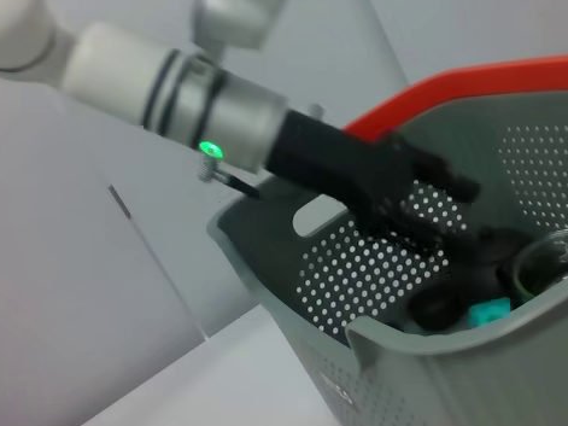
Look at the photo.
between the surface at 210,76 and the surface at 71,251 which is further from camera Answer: the surface at 71,251
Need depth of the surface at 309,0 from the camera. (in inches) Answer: around 32.3 inches
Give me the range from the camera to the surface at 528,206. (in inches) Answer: around 23.1 inches
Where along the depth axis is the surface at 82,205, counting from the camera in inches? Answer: around 31.7 inches
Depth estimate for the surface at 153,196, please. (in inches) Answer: around 32.5 inches
